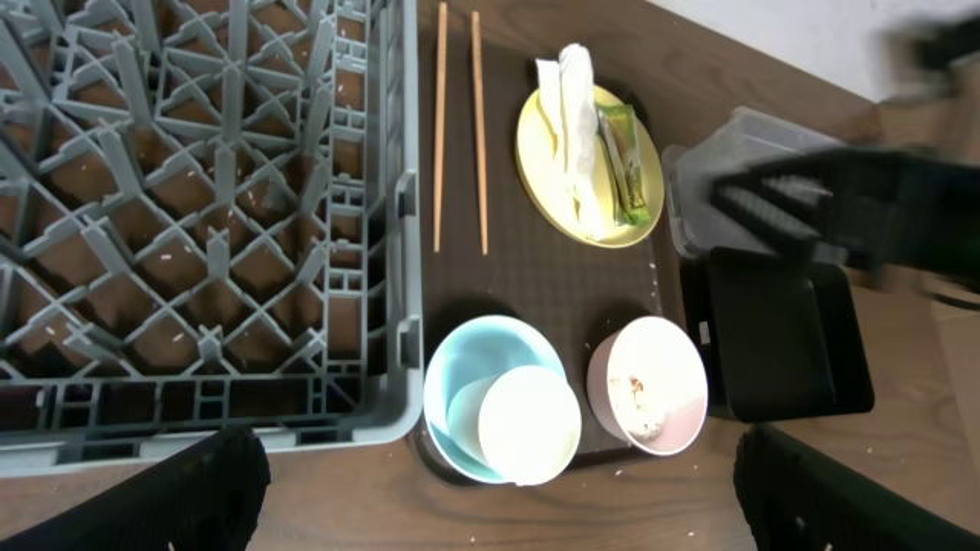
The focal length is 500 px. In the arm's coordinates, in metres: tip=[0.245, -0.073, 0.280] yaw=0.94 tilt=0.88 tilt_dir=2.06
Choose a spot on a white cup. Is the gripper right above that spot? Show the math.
White cup: pixel (515, 415)
Where the gripper would land: (316, 439)
Error right in the picture ≈ 0.123 m
Error up in the picture ≈ 0.016 m
Picture right, in the arm's axes = (cos(yaw), sin(yaw)) = (cos(0.94), sin(0.94)) = (0.590, 0.808)
Picture up, in the arm's axes = (-sin(yaw), cos(yaw)) = (-0.808, 0.590)
Move = error right * picture right + error up * picture up = 0.123 * (0.590, 0.808) + 0.016 * (-0.808, 0.590) = (0.060, 0.109) m
Goal = tip + move = (0.245, -0.073) + (0.060, 0.109) = (0.305, 0.036) m
Distance to move = sqrt(0.060^2 + 0.109^2) = 0.124 m
Lined up (within 0.02 m)? 0.124 >= 0.02, so no
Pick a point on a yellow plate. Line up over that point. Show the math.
Yellow plate: pixel (536, 140)
Where the gripper would land: (316, 439)
Error right in the picture ≈ 0.192 m
Error up in the picture ≈ 0.284 m
Picture right, in the arm's axes = (cos(yaw), sin(yaw)) = (cos(0.94), sin(0.94)) = (0.590, 0.808)
Picture up, in the arm's axes = (-sin(yaw), cos(yaw)) = (-0.808, 0.590)
Move = error right * picture right + error up * picture up = 0.192 * (0.590, 0.808) + 0.284 * (-0.808, 0.590) = (-0.116, 0.323) m
Goal = tip + move = (0.245, -0.073) + (-0.116, 0.323) = (0.129, 0.250) m
Distance to move = sqrt((-0.116)^2 + 0.323^2) = 0.343 m
Lined up before moving (within 0.02 m)? 0.343 >= 0.02, so no
